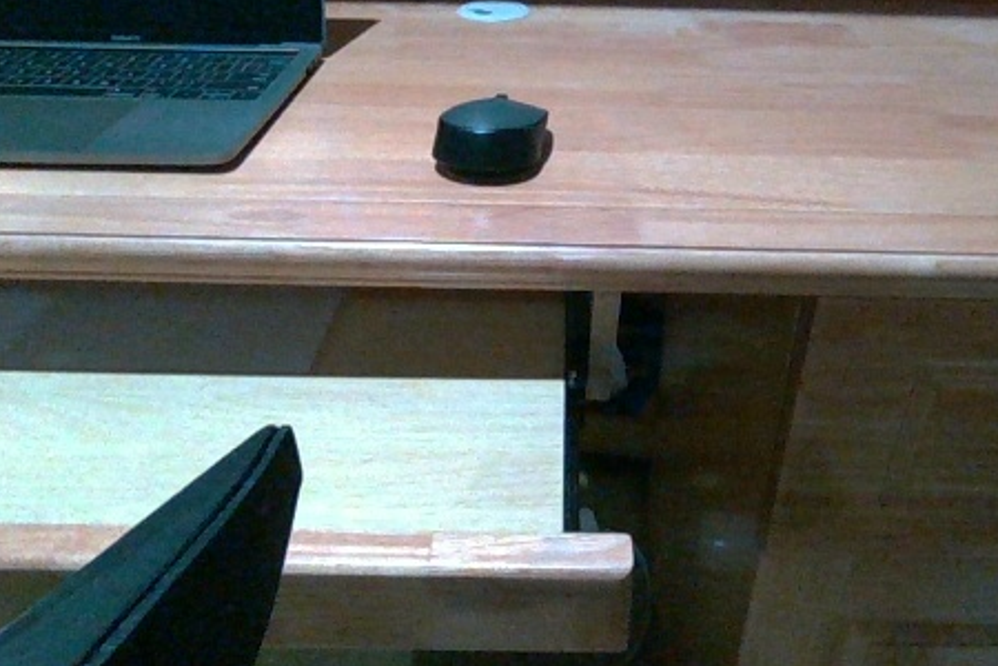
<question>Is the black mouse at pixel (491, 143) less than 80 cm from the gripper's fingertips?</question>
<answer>yes</answer>
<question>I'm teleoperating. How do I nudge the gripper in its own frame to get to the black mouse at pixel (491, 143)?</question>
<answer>left by 4.8 cm, down by 11.2 cm, forward by 35.6 cm</answer>
